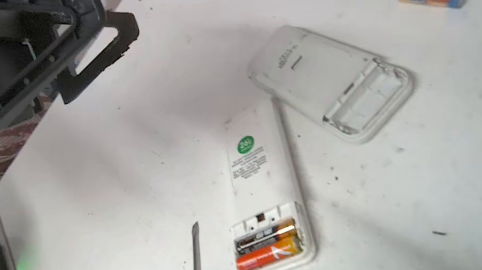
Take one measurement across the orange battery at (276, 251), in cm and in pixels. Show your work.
Actual span ~ 4.2 cm
Edge pixels: (238, 268), (299, 242)
Apparent span = sqrt((299 - 238)**2 + (268 - 242)**2) = 66 px
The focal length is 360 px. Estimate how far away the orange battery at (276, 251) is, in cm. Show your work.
Depth = focal length * actual span / apparent span = 360 * 4.2 / 66 = 22.9 cm
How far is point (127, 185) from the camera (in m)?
0.38
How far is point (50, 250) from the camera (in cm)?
42.2
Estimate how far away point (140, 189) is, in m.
0.36
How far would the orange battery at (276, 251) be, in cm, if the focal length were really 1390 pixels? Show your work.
Depth = focal length * actual span / apparent span = 1390 * 4.2 / 66 = 88.5 cm
